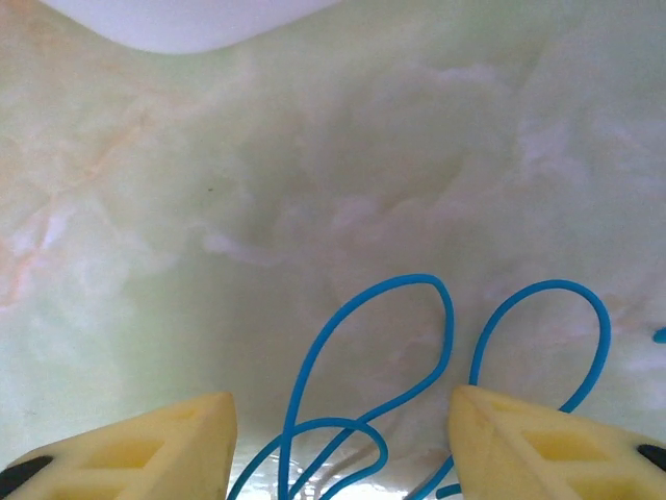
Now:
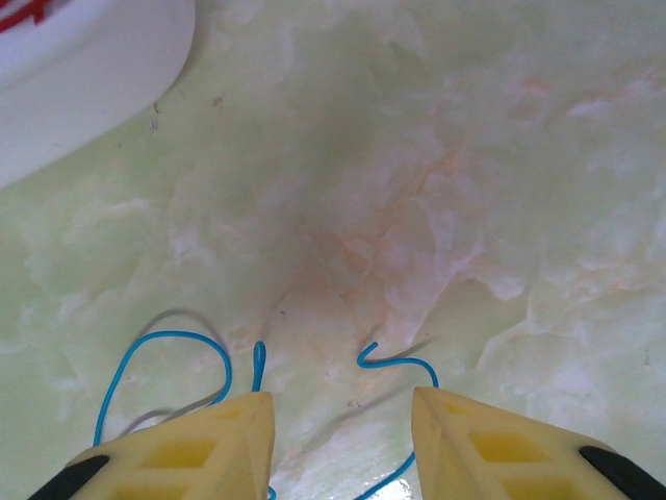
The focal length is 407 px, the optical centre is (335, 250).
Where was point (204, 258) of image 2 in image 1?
[570, 175]
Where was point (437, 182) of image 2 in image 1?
out of view
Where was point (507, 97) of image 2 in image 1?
out of view
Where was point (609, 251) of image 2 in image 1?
out of view
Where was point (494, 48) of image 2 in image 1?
out of view
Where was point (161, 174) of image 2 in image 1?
[523, 30]
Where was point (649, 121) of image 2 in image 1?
out of view
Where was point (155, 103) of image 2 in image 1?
out of view
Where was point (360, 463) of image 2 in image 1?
out of view
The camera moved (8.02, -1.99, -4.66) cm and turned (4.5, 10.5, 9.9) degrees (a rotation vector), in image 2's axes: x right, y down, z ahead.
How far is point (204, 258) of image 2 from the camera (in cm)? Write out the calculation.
In image 1: (570, 175)
Lens distortion: small
Without the rotation = (570, 175) rotated by (-4.5, -10.5, -9.9) degrees = (465, 183)
Shift in x = 465 - 204 = 261 px
Pixels from centre = 465 - 335 = 130 px
Depth = (focal length * move right - pixels from centre * move ahead) / shift = (407 * 8.02 - 130 * (-4.66)) / 261 = (3264.14 - (-605.8)) / 261 = 3869.94 / 261 = 14.8 cm
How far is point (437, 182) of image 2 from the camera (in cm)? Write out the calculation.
In image 1: out of view, so can't triangulate
Estimated depth ≈ 15.2 cm
